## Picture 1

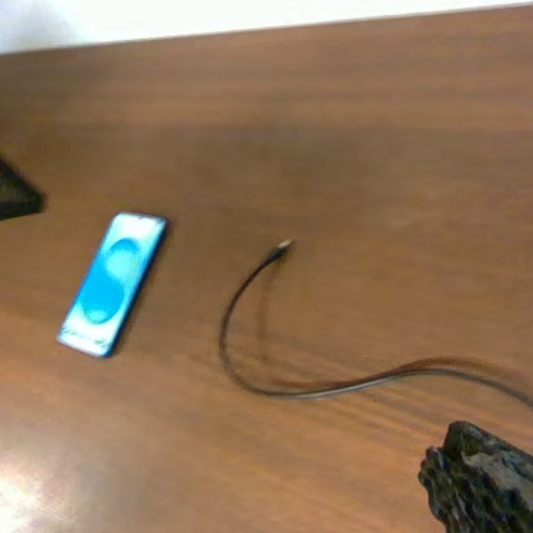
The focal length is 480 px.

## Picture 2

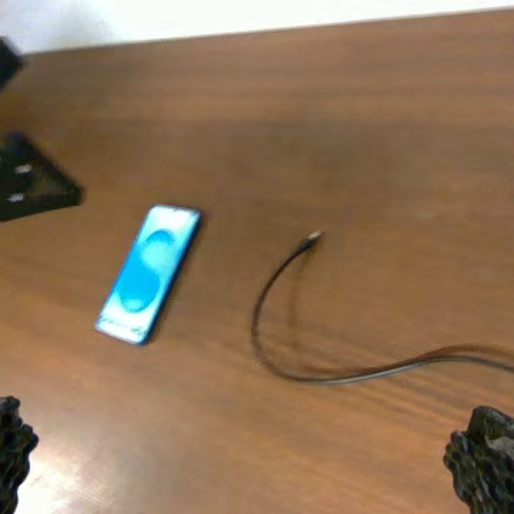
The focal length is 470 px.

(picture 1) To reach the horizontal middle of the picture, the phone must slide right.
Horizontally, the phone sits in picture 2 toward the left.
